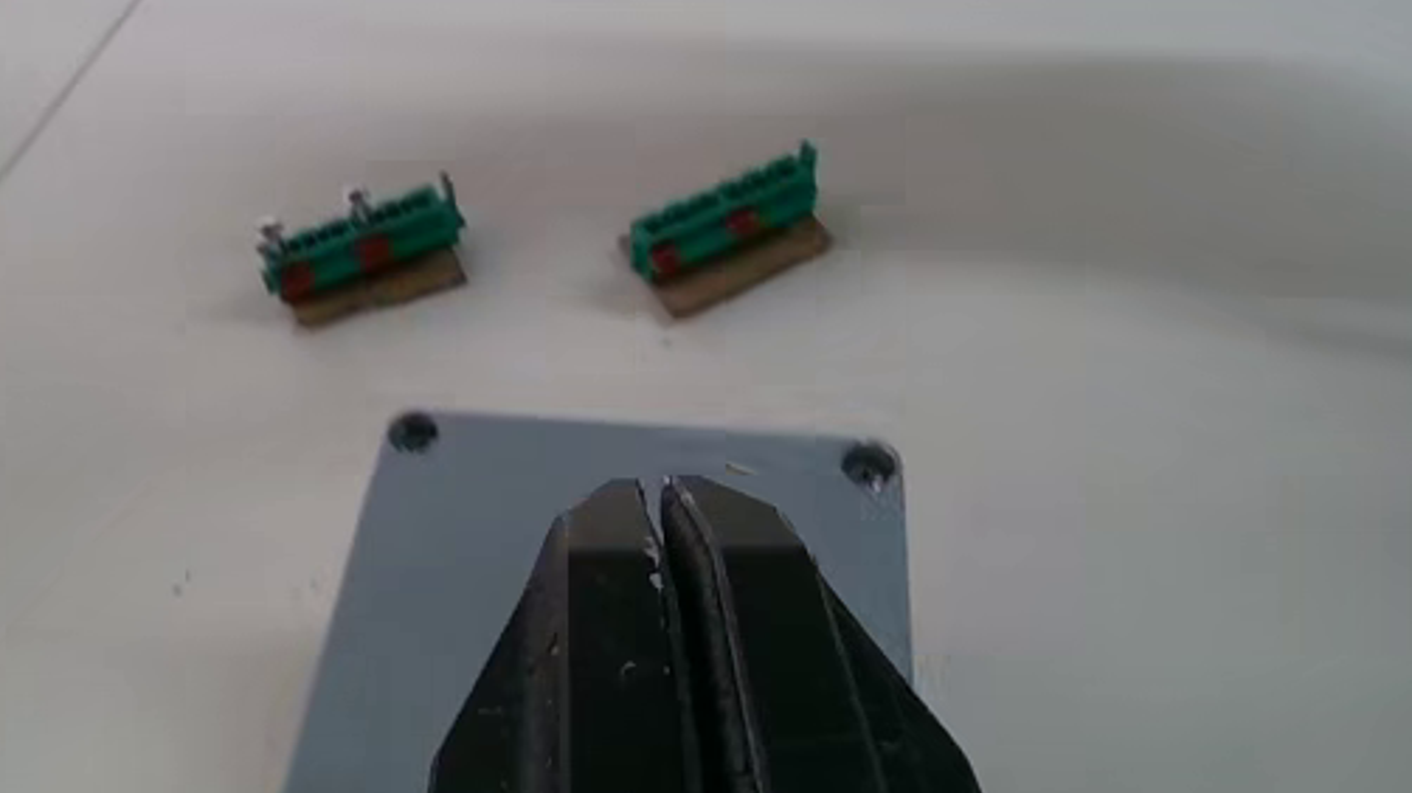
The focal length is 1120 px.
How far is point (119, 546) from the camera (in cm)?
22.9
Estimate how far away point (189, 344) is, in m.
0.26
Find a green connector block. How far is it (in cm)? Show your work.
Position in the image: (704, 226)
Opposite edges: (631, 259), (813, 176)
Apparent size = sqrt((813 - 631)^2 + (259 - 176)^2) = 200 px
True size: about 4.8 cm
Distance from the camera = focal length * true size / apparent size = 1120 * 4.8 / 200 = 26.9 cm
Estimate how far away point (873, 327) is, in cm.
24.9
